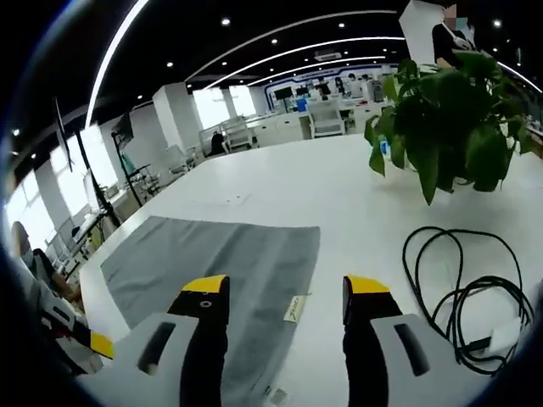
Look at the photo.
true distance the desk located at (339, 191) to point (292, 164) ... 0.29 m
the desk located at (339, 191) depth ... 0.42 m
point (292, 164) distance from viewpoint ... 0.66 m
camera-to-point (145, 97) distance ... 3.28 m
